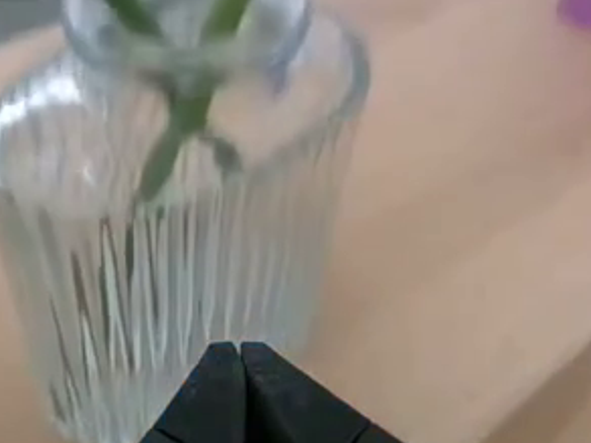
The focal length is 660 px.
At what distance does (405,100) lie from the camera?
0.214 metres

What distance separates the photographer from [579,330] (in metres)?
0.157

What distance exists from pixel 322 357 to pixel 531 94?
12.5 cm

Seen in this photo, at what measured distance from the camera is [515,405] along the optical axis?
0.461 ft

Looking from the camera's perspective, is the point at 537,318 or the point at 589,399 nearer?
the point at 537,318

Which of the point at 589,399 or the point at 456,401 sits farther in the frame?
the point at 589,399

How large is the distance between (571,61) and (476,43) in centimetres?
3.0

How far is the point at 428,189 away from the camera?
18.5 cm

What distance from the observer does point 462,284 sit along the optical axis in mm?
162

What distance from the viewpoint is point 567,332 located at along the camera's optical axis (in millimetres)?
156

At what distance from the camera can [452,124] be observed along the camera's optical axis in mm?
208

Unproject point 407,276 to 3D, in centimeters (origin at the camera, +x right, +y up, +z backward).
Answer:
(2.5, -1.3, -16.2)

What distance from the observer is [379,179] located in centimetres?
18.6

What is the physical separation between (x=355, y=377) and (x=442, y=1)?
17.4cm

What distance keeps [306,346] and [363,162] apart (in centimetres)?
6.5

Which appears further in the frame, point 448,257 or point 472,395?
point 448,257

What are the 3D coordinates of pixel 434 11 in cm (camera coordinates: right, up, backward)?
(4.9, 7.7, -25.7)

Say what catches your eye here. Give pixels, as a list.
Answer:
- clear ribbed vase (166,201)
